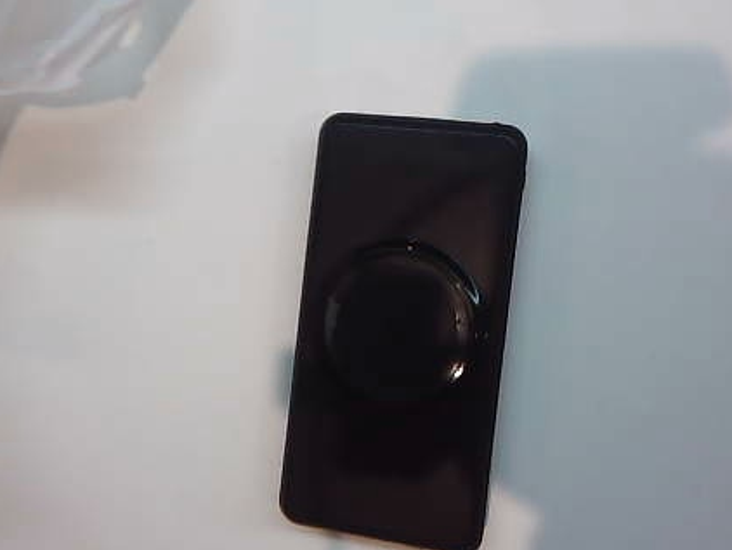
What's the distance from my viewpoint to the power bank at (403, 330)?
approximately 25.6 centimeters

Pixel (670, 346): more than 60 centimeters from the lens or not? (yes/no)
no

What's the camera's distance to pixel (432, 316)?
approximately 25.4 centimeters

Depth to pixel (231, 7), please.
approximately 28.7 centimeters

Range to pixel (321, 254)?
approximately 26.4 centimeters

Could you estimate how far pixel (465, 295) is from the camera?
approximately 25.2 centimeters

